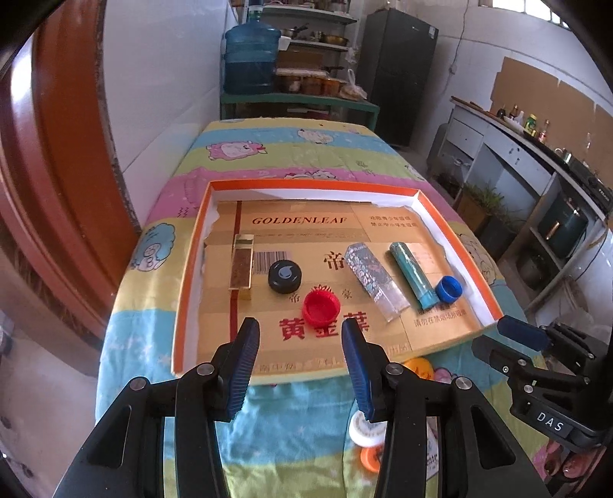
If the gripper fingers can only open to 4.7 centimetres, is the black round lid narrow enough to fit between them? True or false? true
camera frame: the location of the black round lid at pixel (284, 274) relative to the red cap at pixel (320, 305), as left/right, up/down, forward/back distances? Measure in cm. left: 3.1 centimetres, then up: 2.6 centimetres, then forward: 0.7 centimetres
